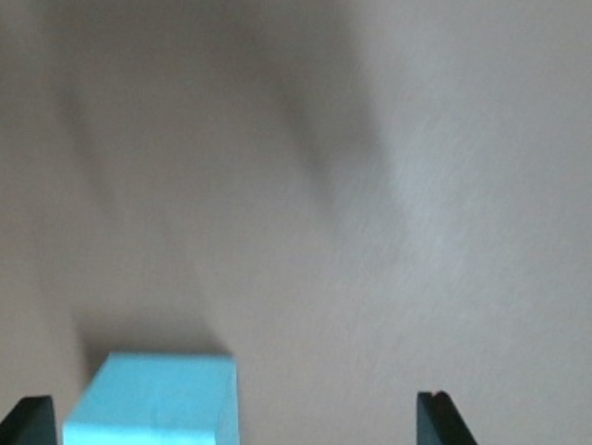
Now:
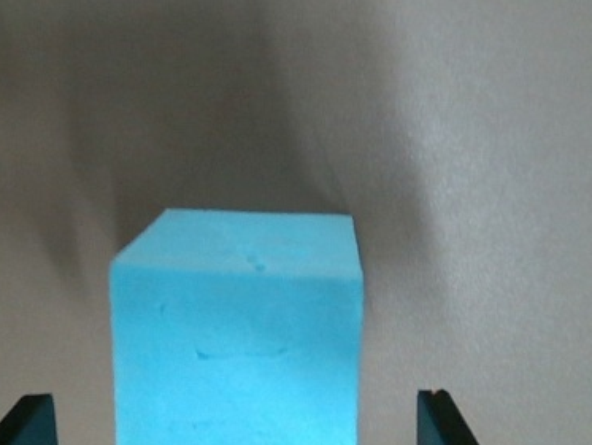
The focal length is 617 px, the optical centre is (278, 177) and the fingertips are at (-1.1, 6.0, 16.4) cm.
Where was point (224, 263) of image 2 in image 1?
[135, 417]
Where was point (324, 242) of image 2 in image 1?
[205, 393]
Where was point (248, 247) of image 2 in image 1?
[154, 399]
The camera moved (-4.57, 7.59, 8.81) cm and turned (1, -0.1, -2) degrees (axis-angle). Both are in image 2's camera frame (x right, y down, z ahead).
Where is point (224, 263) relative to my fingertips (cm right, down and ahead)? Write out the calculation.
In image 1: (135, 417)
Lens distortion: small
With the camera's turn undone = (135, 417) rotated by (-1, 0.1, 2) degrees = (127, 424)
Shift in y = 424 - 263 = 161 px
Pixels from centre = 424 - 177 = 247 px
Depth = (focal length × move down - pixels from centre × move ahead) / shift = (617 × 7.59 - 247 × 8.81) / 161 = (4683.03 - 2176.07) / 161 = 2506.96 / 161 = 15.6 cm
Right of the camera = (x - centre x) × depth / focal length = (224 - 278) × 15.6 / 617 = -1.4 cm
Down from the camera = (y - centre y) × depth / focal length = (263 - 177) × 15.6 / 617 = 2.2 cm
From the fingertips = (right, down, depth) - fingertips = (-1.4, 2.2, 15.6) - (-1.1, 6.0, 16.4) = (-0.3, -3.8, -0.8) cm
Would closing now pinch that exact spot? no
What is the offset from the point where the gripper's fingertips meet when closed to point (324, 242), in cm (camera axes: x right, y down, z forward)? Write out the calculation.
In image 1: (205, 393)
Lens distortion: small
With the camera's turn undone = (205, 393) rotated by (-1, 0.1, 2) degrees = (198, 402)
Shift in y = 402 - 242 = 160 px
Pixels from centre = 402 - 177 = 225 px
Depth = (focal length × move down - pixels from centre × move ahead) / shift = (617 × 7.59 - 225 × 8.81) / 160 = (4683.03 - 1982.25) / 160 = 2700.78 / 160 = 16.9 cm
Right of the camera = (x - centre x) × depth / focal length = (324 - 278) × 16.9 / 617 = 1.3 cm
Down from the camera = (y - centre y) × depth / focal length = (242 - 177) × 16.9 / 617 = 1.8 cm
From the fingertips = (right, down, depth) - fingertips = (1.3, 1.8, 16.9) - (-1.1, 6.0, 16.4) = (2.4, -4.2, 0.5) cm
Would closing now pinch that exact spot? no
